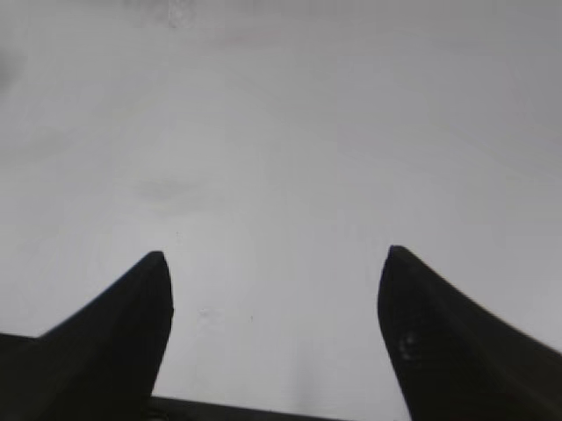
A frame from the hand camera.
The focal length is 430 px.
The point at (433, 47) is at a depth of 37.3 centimetres.
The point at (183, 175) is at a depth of 31.7 centimetres.
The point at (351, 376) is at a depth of 26.8 centimetres.
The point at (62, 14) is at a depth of 37.0 centimetres.
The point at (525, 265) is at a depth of 30.2 centimetres.
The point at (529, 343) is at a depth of 7.6 centimetres.
